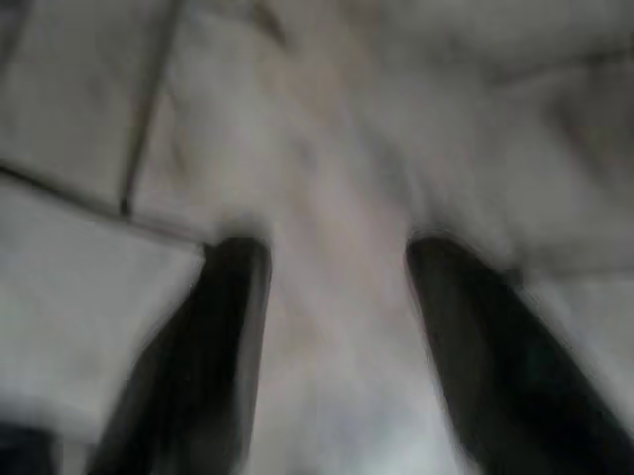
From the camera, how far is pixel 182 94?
34.40 inches

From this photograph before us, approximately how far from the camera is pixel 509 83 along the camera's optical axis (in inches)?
34.73

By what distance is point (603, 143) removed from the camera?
0.862 metres

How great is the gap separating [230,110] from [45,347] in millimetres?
645

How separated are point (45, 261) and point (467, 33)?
1.044 m

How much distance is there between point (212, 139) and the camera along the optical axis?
33.96 inches

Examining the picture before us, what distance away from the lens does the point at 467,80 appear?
2.863ft

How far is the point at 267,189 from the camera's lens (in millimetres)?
845

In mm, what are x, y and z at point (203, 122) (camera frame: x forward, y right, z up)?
(868, -246, 241)

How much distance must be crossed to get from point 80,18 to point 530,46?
101.2 centimetres

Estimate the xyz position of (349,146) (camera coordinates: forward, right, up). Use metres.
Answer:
(0.857, 0.070, 0.184)

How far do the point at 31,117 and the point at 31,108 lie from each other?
2.1cm

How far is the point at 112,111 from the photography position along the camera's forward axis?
88.1 cm

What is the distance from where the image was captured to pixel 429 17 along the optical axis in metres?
0.857

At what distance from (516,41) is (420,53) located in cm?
21.2

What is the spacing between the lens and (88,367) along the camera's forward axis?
83.8cm

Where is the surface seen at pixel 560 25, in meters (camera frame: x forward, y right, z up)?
(0.854, 0.526, 0.448)

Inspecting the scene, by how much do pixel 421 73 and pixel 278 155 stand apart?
0.364 m
